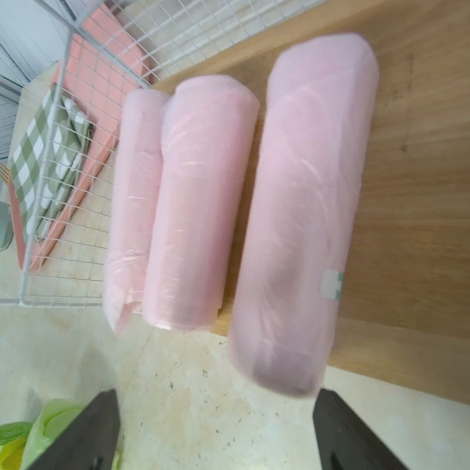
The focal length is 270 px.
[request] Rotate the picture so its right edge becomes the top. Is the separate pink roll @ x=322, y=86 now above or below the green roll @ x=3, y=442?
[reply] above
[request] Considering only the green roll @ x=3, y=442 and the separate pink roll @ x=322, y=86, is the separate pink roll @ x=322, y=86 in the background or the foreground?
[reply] the foreground
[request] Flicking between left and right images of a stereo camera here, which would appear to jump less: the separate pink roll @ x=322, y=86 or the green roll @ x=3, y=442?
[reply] the green roll
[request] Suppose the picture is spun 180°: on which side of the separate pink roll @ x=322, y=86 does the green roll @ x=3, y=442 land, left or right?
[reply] right
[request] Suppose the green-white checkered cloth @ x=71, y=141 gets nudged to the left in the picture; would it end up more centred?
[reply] no
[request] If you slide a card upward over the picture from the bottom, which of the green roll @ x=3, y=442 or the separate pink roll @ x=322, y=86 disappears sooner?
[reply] the green roll
